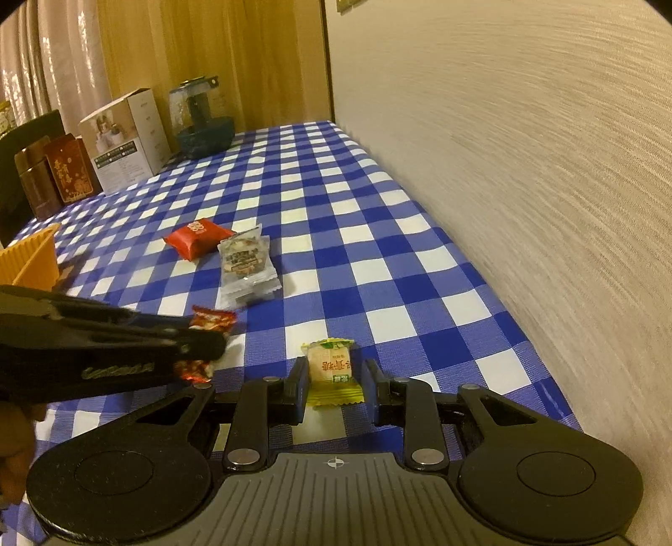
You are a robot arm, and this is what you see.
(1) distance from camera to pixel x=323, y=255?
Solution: approximately 26.4 cm
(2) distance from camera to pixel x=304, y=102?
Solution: approximately 62.0 cm
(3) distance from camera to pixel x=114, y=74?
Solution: approximately 44.8 cm
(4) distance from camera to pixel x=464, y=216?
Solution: approximately 23.8 cm
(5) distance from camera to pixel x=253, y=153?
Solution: approximately 51.7 cm
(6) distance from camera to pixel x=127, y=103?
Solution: approximately 41.2 cm
